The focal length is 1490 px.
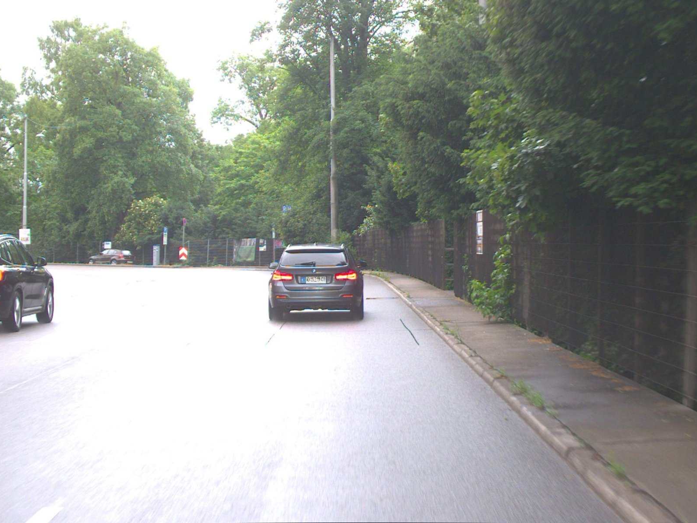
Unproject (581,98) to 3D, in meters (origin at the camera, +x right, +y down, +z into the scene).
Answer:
(2.02, -1.40, 12.92)

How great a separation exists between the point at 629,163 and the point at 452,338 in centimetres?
1083

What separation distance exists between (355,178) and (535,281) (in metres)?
55.8

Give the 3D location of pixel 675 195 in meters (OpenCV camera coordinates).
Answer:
(2.57, -0.52, 11.70)

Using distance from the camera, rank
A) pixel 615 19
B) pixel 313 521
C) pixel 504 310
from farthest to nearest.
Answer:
pixel 504 310
pixel 615 19
pixel 313 521

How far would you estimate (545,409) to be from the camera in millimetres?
12347

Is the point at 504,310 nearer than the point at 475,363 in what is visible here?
No

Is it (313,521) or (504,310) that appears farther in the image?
(504,310)

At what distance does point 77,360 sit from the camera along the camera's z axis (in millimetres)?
19138

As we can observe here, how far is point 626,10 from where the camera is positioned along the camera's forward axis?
10.8 metres

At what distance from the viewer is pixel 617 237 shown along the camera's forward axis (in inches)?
624

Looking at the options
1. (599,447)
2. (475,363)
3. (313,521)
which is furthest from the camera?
(475,363)

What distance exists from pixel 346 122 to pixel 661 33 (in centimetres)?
6424

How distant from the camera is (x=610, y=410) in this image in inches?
478

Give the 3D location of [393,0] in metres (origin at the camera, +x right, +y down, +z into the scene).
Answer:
(2.41, -13.86, 79.66)

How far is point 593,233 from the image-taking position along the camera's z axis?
17.2 m

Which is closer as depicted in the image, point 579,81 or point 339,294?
point 579,81

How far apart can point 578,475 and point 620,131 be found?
326cm

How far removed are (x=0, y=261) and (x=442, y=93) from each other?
10915 mm

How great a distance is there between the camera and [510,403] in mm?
13732

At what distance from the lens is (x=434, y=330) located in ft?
79.1

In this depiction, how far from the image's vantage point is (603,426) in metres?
11.1

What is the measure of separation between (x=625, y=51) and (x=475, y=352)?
7914 millimetres
